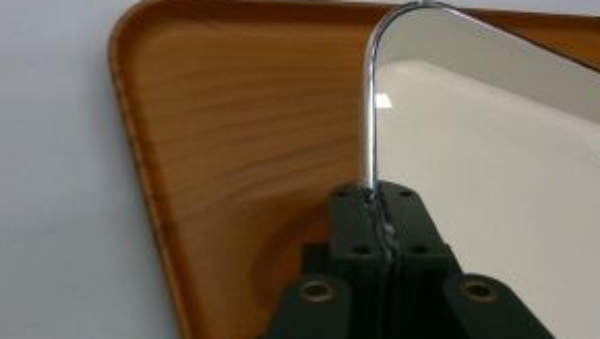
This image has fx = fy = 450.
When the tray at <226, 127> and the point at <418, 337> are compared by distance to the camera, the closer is the point at <418, 337>.
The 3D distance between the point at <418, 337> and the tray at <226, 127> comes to 11.1cm.
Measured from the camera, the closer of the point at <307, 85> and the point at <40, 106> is the point at <40, 106>.
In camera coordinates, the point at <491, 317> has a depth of 6.1cm.
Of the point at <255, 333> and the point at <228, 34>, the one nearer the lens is the point at <255, 333>.
